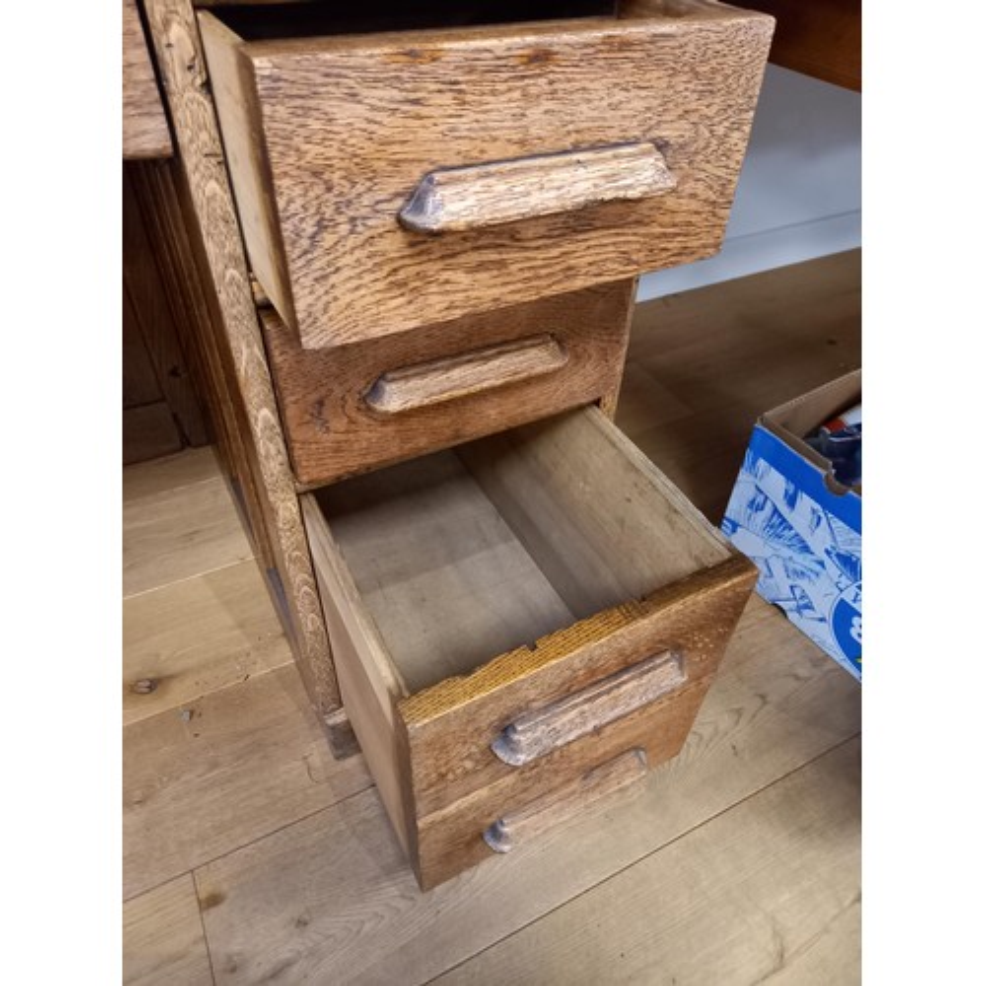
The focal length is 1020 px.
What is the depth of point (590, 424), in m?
0.857
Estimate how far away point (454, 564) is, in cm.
99.5
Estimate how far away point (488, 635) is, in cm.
93.8
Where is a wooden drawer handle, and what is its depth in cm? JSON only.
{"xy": [533, 188], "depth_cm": 58.4}
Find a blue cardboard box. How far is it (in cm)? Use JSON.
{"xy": [805, 521], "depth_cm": 103.0}
